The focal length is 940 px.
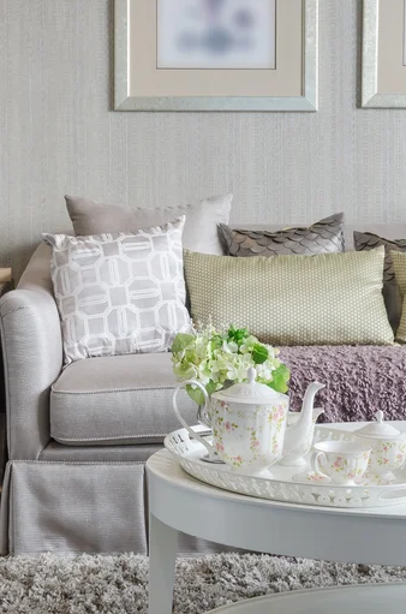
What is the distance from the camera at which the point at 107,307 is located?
9.41ft

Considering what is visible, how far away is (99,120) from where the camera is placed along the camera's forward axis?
11.8 ft

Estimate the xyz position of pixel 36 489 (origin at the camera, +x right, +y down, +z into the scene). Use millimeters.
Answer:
(-442, 485, 2517)

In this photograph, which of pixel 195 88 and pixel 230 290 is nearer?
pixel 230 290

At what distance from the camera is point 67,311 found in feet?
9.36

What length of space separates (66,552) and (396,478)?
1259mm

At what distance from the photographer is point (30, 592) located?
7.18ft

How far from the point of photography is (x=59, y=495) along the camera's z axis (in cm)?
251

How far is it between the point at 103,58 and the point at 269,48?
635 mm

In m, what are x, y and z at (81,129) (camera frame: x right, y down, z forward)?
(-0.47, -0.68, 3.59)

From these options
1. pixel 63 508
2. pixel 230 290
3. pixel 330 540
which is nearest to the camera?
pixel 330 540

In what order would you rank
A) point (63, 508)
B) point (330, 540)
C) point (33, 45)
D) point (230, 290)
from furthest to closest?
point (33, 45), point (230, 290), point (63, 508), point (330, 540)

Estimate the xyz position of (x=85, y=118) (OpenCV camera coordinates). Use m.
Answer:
(-0.45, -0.72, 3.58)

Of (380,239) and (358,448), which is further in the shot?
(380,239)

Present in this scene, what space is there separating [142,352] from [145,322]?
0.31 feet

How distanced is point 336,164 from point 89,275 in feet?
4.10

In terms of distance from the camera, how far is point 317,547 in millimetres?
1325

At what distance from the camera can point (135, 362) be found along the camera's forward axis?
267 cm

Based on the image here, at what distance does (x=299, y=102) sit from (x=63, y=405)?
5.60 ft

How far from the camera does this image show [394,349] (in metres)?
2.80

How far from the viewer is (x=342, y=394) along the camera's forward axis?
2535mm

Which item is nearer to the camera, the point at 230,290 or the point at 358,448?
the point at 358,448

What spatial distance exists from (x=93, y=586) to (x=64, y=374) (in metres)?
0.63
